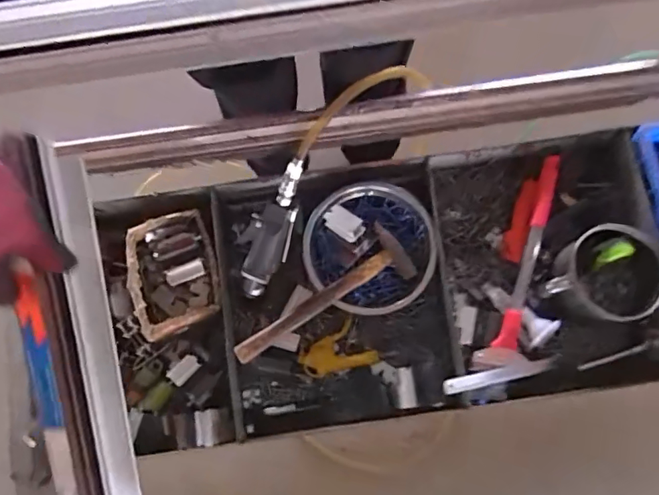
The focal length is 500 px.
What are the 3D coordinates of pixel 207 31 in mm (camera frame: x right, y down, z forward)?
(-123, -216, 529)

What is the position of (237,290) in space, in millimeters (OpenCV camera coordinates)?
(-153, 74, 832)

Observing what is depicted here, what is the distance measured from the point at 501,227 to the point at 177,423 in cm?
60.8

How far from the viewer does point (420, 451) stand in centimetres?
126.0

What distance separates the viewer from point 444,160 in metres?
0.852

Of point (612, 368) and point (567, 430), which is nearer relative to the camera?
point (612, 368)

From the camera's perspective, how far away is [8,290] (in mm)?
453

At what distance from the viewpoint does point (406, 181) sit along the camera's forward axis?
0.843 m

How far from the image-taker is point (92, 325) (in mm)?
503

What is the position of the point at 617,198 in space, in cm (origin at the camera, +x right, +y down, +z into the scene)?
(47.6, -7.8, 83.2)

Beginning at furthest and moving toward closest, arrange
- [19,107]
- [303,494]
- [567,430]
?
1. [303,494]
2. [567,430]
3. [19,107]

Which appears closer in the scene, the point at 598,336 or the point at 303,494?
the point at 598,336

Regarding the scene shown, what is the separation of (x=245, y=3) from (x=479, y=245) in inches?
21.01

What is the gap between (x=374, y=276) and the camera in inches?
30.62

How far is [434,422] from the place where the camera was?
1.284 metres

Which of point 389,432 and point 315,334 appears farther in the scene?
point 389,432

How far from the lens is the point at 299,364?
31.22 inches

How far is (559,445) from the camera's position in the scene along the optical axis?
1.098 m

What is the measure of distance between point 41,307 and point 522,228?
692 mm

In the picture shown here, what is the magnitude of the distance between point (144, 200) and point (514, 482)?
0.983 metres

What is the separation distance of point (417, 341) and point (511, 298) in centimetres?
16.3

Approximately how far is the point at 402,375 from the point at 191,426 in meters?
0.332

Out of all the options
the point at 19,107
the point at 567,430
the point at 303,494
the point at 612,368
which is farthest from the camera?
the point at 303,494
